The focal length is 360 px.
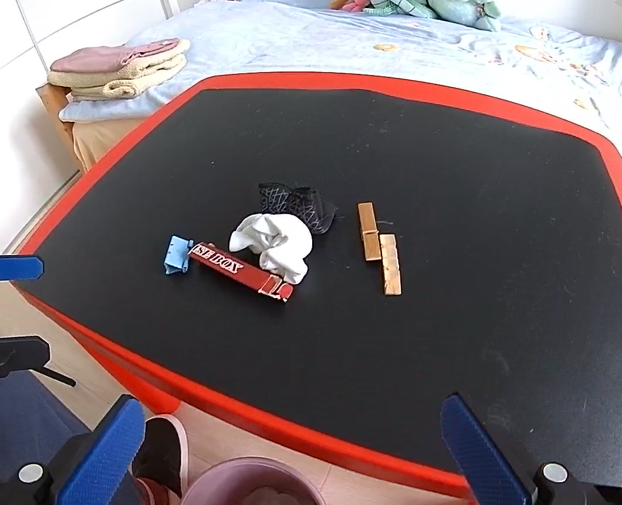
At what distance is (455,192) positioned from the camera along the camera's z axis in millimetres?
327

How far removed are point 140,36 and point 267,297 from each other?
117.2 centimetres

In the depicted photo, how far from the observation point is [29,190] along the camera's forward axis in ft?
3.915

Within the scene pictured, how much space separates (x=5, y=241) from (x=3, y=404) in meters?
1.379

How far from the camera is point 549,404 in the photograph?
18.5 centimetres

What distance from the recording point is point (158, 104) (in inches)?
28.65

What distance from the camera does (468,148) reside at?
14.84 inches

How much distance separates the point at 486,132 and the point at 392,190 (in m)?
0.183

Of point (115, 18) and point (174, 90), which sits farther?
point (115, 18)

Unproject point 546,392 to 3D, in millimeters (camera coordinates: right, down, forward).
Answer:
(159, 87, 191)

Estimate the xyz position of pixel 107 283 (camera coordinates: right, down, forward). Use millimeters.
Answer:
(-187, 25, 296)

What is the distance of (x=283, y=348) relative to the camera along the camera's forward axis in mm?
237

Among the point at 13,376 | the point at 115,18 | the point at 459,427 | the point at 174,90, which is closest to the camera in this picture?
the point at 459,427

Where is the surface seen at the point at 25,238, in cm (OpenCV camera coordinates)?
(-122.4, -10.4, 120.8)

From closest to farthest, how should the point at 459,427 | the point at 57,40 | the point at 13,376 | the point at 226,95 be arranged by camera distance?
the point at 459,427, the point at 13,376, the point at 226,95, the point at 57,40

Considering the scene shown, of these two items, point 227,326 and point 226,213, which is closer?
point 227,326

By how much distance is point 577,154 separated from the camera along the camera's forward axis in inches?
14.46

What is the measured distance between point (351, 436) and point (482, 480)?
131 mm

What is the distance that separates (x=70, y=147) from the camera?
97.3 cm

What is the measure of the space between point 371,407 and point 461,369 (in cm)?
6.5

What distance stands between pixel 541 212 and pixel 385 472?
27.8 cm

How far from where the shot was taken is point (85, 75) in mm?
757

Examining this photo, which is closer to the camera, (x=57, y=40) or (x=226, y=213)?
(x=226, y=213)
